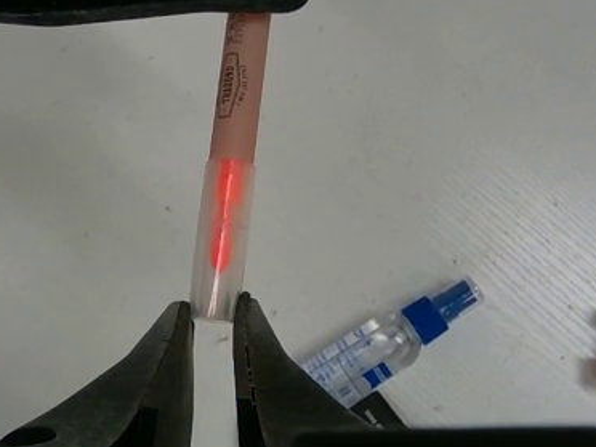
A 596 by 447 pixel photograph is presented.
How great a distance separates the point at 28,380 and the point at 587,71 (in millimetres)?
382

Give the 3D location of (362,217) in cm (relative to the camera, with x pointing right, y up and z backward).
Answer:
(3.7, 0.4, -37.7)

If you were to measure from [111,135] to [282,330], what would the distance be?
0.167m

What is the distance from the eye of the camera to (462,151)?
377 mm

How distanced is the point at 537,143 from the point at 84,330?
0.955 feet

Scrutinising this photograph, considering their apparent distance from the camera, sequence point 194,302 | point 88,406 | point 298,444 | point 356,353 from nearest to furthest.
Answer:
point 298,444
point 88,406
point 194,302
point 356,353

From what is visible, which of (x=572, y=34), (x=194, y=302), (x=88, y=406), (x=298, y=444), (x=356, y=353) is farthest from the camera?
(x=572, y=34)

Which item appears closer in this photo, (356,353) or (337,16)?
(356,353)

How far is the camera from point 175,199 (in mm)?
391

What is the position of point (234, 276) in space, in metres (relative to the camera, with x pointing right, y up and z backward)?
(-0.015, -0.013, -0.149)

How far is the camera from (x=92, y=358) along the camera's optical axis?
38.0 cm

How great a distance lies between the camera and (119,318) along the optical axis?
15.05 inches

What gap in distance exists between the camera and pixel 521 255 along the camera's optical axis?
36.4 centimetres

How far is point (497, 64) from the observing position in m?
0.383

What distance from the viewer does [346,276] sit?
1.220 ft

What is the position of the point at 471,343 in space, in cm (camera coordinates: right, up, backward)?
(9.5, -6.6, -35.8)

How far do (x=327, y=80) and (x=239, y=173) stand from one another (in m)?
0.258

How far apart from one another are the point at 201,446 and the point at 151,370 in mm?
290

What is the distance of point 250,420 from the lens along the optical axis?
79 mm

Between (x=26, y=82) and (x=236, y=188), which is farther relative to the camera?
(x=26, y=82)

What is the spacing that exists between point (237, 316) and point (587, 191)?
29.6 centimetres

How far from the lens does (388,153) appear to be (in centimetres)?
38.1

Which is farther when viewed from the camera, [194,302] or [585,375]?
[585,375]
